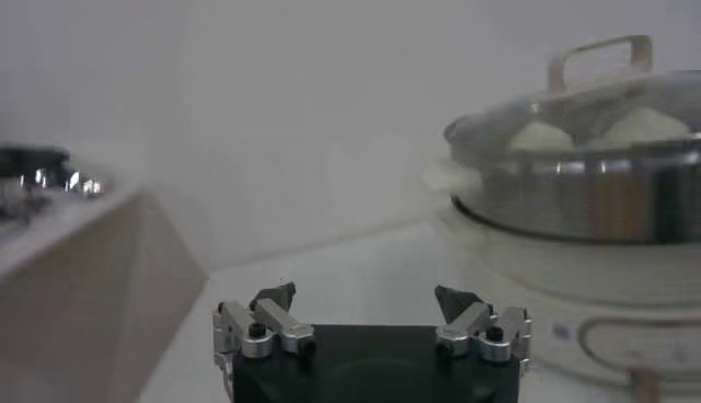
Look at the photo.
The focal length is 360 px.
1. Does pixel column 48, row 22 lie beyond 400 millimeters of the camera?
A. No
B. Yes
B. Yes
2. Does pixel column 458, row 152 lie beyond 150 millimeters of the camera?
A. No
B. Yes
B. Yes
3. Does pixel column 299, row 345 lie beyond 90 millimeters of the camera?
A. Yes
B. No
A. Yes
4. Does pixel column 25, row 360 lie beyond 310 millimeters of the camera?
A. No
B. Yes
B. Yes
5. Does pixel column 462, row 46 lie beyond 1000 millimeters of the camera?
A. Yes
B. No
B. No
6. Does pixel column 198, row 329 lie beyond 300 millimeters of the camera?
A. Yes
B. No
A. Yes
